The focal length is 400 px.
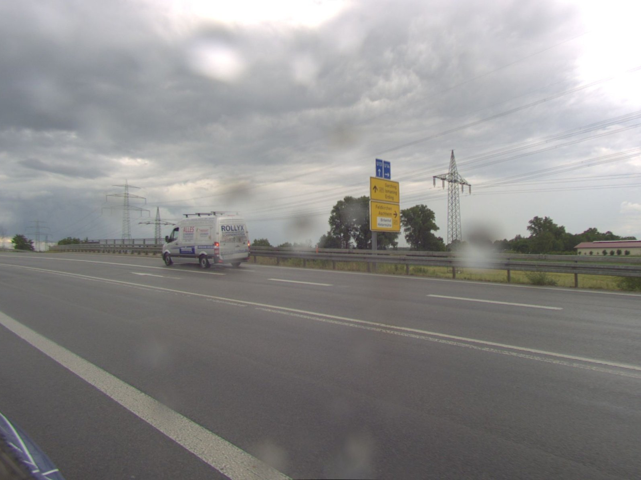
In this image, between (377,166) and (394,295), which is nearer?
(394,295)

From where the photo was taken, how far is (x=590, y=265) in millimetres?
11346

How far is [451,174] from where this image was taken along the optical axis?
253 ft

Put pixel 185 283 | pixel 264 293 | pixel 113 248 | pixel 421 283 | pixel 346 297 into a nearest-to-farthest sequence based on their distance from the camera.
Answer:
pixel 346 297, pixel 264 293, pixel 421 283, pixel 185 283, pixel 113 248

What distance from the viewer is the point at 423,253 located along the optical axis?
15461 millimetres

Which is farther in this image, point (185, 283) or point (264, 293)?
point (185, 283)

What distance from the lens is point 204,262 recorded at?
19272 mm

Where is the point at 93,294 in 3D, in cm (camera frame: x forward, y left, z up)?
(1180, 655, -153)

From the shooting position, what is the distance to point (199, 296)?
10.8m

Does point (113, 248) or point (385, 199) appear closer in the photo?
point (385, 199)

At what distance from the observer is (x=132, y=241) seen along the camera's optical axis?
36.3m

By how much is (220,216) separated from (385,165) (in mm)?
8304

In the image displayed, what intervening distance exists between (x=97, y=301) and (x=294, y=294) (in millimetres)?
4975

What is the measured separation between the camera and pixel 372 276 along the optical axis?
15.2 metres

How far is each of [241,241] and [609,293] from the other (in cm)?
1336

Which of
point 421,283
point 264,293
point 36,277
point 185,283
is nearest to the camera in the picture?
point 264,293

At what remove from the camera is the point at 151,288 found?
12.9 metres

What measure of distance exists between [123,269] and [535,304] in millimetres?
19608

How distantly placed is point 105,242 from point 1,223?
42.8 metres

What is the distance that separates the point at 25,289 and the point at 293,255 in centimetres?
1081

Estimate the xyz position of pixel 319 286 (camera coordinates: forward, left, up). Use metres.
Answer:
(12.29, 0.03, -1.38)

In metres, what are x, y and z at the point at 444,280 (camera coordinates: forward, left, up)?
(13.48, -4.23, -1.35)

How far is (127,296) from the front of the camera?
11.3 meters
